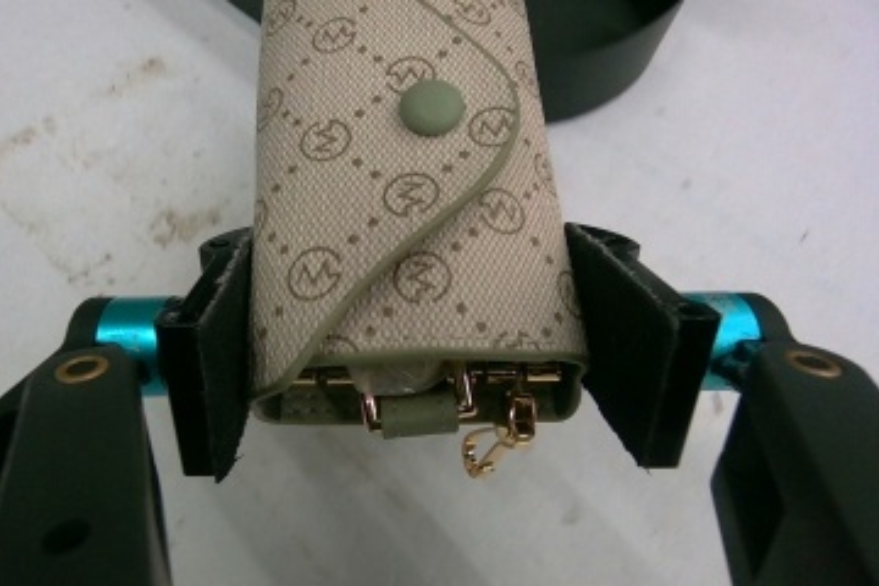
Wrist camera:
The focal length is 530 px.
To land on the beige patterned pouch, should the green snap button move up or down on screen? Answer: down
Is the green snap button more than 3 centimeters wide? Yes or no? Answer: No.
